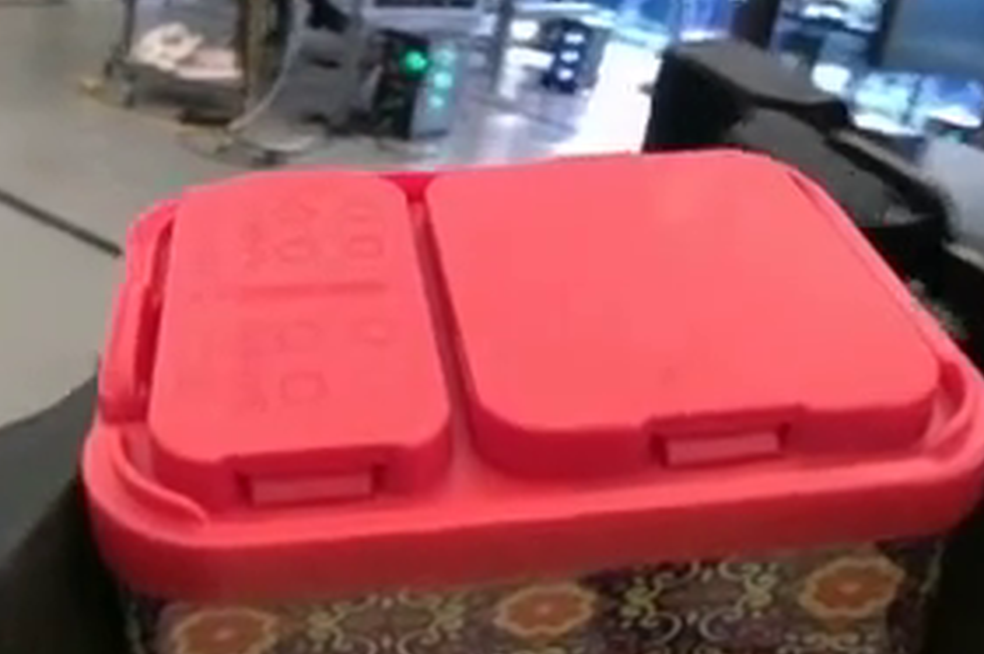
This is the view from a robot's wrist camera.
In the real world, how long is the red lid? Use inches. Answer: 2.5
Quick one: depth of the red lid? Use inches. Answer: 3.2
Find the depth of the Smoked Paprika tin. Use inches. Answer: 3.1
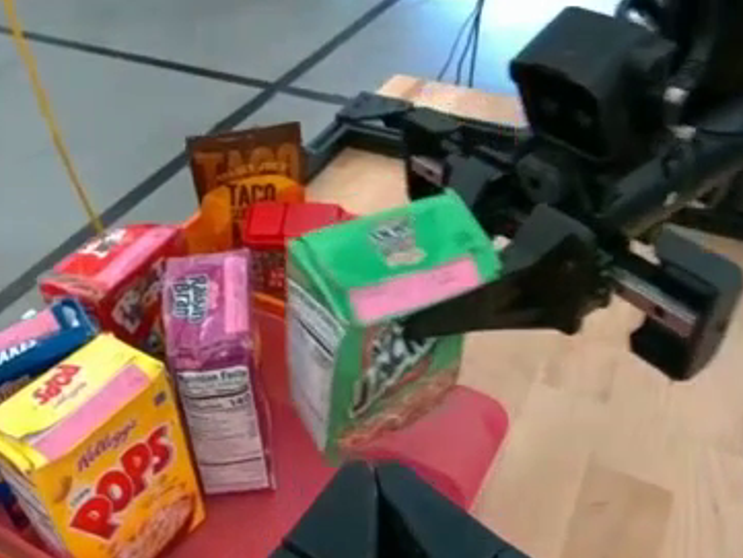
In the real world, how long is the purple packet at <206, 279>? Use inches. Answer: 5.1
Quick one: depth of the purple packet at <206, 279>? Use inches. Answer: 12.9
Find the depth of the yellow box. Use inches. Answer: 10.5
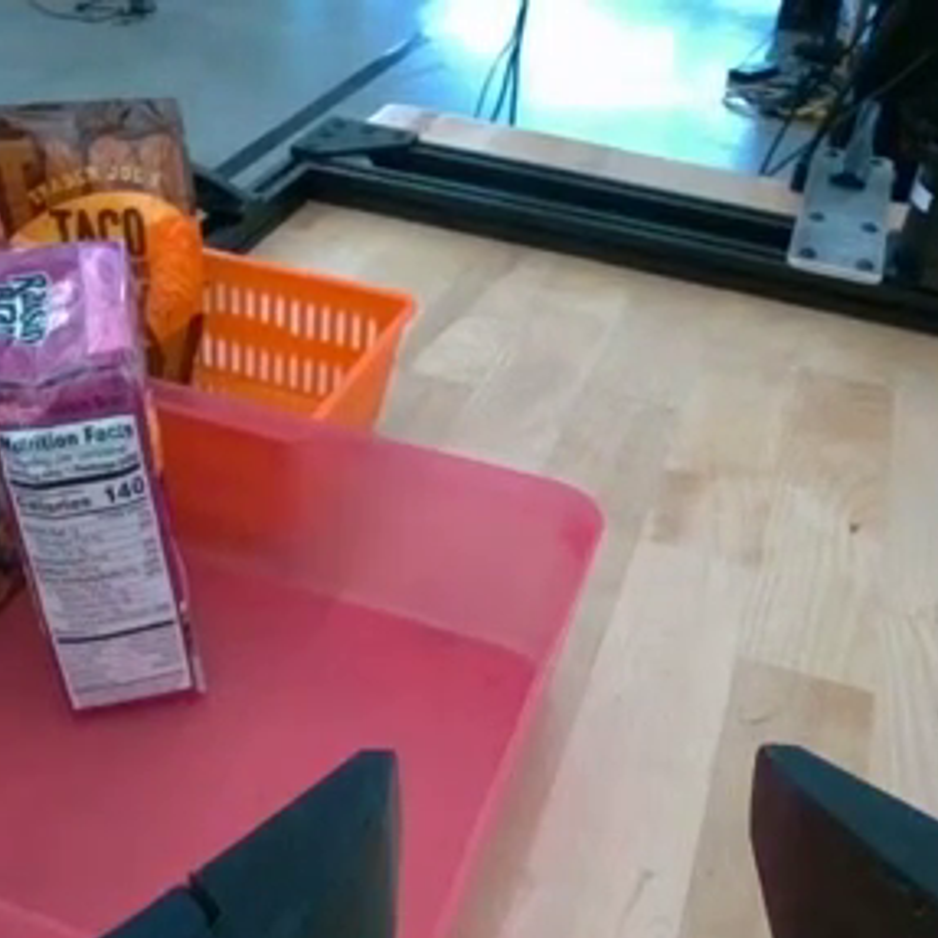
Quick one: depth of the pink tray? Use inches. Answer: 11.9
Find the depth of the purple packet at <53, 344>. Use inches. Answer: 10.0
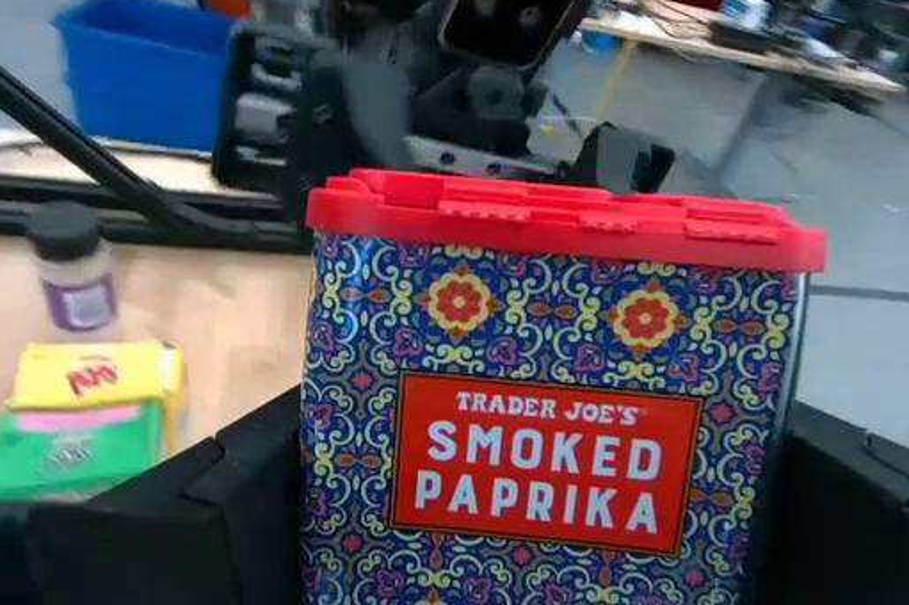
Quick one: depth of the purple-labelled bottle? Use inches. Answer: 15.6
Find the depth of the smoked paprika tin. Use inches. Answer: 2.7
